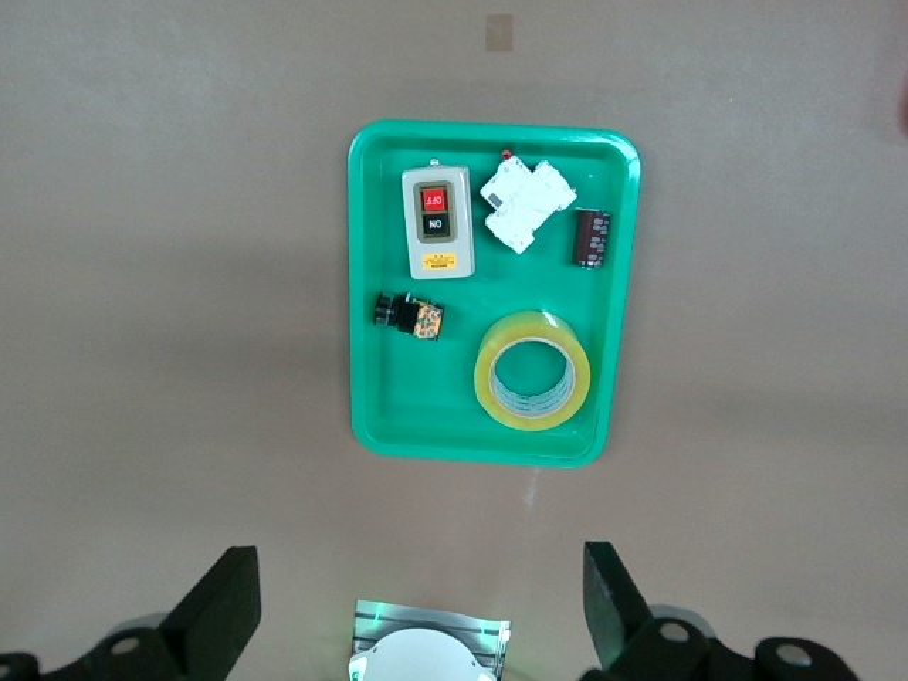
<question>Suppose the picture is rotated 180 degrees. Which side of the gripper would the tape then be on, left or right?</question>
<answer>left</answer>
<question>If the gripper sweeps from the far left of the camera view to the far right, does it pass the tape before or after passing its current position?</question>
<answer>after</answer>
